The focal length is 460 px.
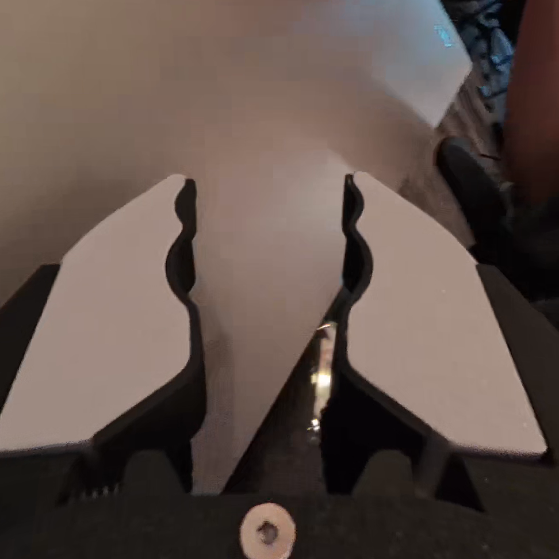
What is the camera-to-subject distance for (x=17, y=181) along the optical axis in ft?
0.44

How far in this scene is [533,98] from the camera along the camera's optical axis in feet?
1.38

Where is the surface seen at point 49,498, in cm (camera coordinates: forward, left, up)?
(6.0, 2.8, -2.5)

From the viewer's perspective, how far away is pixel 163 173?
175 millimetres

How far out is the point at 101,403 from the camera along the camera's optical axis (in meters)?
0.07

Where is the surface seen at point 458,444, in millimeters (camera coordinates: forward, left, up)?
(66, -23, -21)

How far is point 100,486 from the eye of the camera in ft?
0.23

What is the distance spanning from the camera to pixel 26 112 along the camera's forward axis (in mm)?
141

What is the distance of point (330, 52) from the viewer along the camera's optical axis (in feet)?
1.03

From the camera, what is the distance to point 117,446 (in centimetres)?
6.7

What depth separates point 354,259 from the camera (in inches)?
4.01

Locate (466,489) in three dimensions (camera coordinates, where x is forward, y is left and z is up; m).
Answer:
(0.064, -0.024, -0.025)
